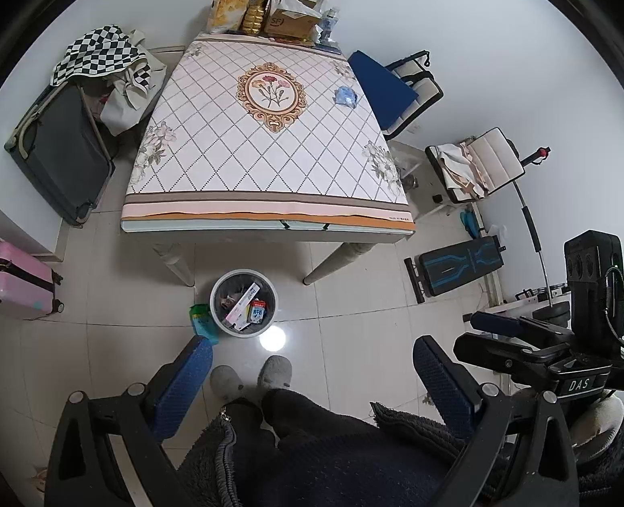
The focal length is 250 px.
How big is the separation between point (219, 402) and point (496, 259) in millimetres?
2120

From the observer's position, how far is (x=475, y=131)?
1583 millimetres

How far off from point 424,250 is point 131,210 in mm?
1689

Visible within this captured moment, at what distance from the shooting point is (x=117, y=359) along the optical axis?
759 millimetres

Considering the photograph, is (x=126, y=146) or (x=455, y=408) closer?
(x=455, y=408)

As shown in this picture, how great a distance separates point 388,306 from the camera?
1344 mm

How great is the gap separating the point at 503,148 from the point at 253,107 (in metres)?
1.677

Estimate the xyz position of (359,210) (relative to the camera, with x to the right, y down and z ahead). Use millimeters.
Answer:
(108, -99, 551)

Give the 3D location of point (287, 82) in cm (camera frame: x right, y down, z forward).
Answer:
(-7.5, -54.2, 64.7)

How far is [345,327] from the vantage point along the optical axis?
1.207 m

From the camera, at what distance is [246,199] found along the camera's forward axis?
462mm

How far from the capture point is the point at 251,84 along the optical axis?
59.4 cm

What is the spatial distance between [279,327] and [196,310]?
1.253 feet

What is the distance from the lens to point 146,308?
2.939ft

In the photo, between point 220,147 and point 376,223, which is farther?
point 376,223

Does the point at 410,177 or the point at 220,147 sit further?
the point at 410,177

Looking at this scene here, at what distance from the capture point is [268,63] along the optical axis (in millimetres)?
665
